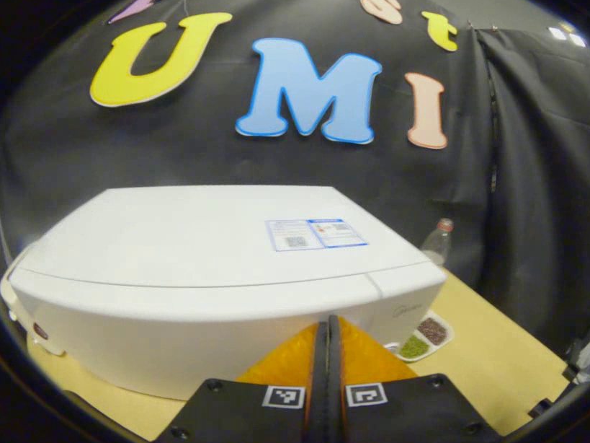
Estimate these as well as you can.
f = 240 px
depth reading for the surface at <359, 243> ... 215 mm
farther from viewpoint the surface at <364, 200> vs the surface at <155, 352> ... The surface at <364, 200>
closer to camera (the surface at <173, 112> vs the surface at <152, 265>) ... The surface at <152, 265>
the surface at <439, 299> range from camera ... 465 mm
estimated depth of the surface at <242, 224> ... 230 mm
